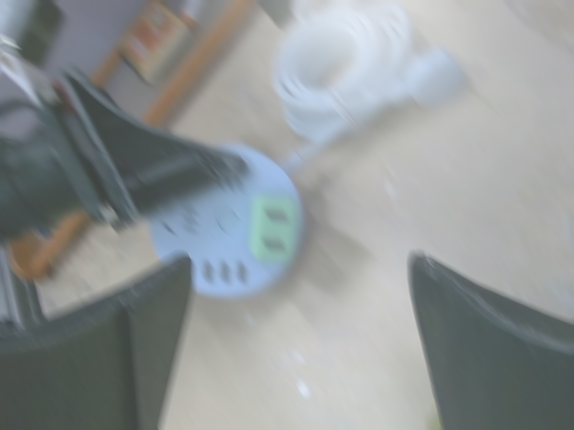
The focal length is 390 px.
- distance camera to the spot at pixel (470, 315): 92 mm
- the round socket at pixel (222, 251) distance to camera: 275 mm
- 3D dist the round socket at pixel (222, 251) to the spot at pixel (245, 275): 23 mm
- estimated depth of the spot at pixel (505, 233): 233 mm
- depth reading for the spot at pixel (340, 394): 257 mm
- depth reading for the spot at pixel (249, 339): 310 mm
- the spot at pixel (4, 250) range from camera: 582 mm
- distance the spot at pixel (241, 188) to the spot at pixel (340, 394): 156 mm
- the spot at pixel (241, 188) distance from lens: 277 mm
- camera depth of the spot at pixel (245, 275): 276 mm
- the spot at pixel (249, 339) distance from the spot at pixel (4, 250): 473 mm
